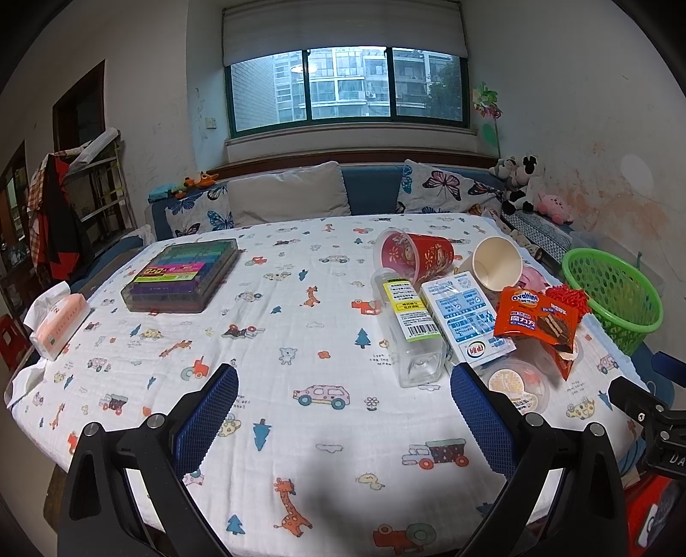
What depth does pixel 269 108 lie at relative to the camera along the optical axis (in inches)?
69.57

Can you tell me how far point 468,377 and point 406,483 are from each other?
0.442ft

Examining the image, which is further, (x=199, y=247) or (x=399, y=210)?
(x=399, y=210)

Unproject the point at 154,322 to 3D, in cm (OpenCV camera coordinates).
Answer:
(-31.1, 5.1, 35.5)

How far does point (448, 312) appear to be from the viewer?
0.248 metres

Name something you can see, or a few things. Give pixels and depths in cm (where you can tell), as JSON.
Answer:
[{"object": "tissue pack", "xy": [58, 321]}, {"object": "counter", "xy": [300, 343], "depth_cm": 30.9}]

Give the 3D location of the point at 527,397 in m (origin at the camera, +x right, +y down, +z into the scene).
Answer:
(0.176, 0.100, 0.190)

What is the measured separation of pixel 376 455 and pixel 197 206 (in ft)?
4.819

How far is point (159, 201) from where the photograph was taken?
1.305 meters

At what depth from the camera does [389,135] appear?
1.778 metres

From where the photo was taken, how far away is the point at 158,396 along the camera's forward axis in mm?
233

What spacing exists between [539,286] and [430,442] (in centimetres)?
30.7

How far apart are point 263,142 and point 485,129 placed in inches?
65.75

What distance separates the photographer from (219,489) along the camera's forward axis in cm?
15.6

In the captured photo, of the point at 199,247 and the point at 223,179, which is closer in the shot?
the point at 199,247

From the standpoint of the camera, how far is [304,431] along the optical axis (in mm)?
211

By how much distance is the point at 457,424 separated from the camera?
201 millimetres

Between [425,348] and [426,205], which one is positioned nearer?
[425,348]
